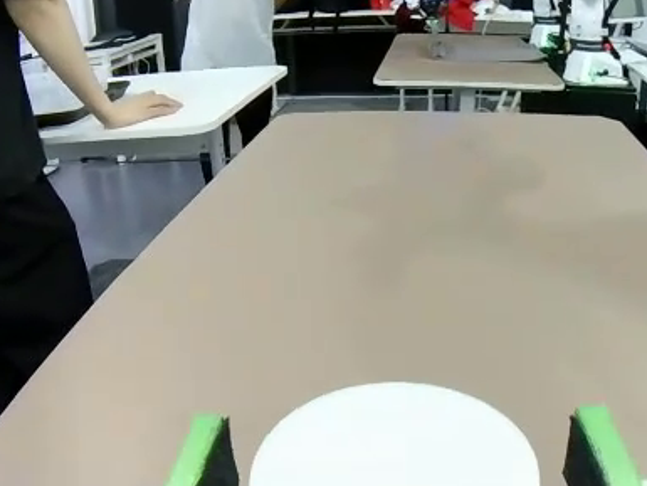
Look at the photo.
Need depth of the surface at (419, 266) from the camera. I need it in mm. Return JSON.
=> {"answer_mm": 529}
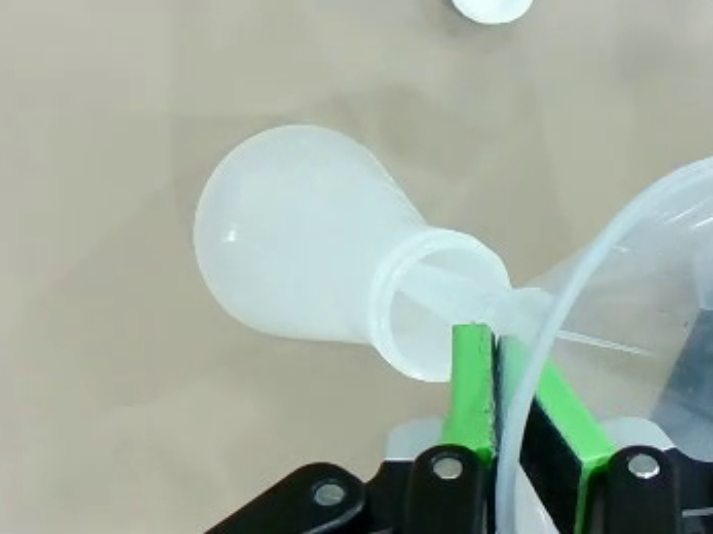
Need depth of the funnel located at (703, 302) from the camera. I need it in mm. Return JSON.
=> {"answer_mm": 180}
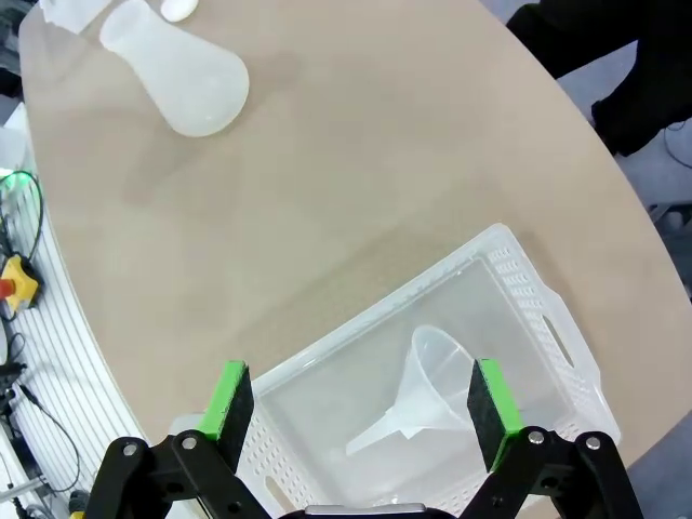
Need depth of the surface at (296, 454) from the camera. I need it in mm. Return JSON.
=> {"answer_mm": 362}
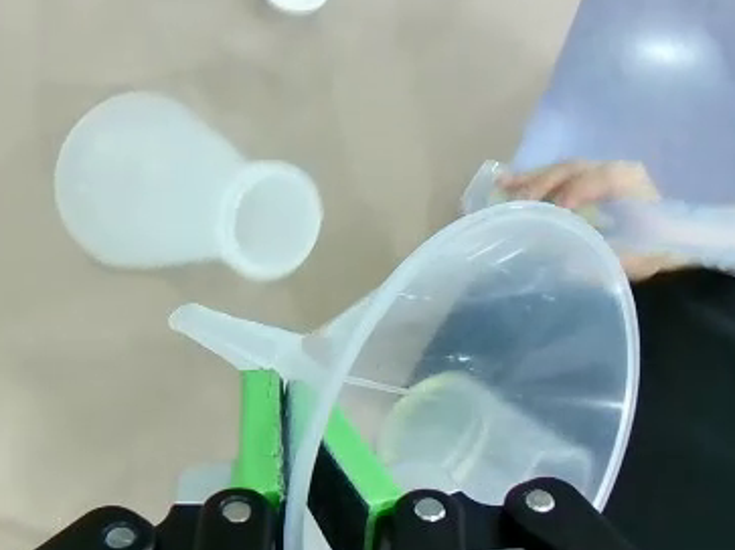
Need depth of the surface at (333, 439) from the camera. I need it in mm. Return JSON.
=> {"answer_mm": 127}
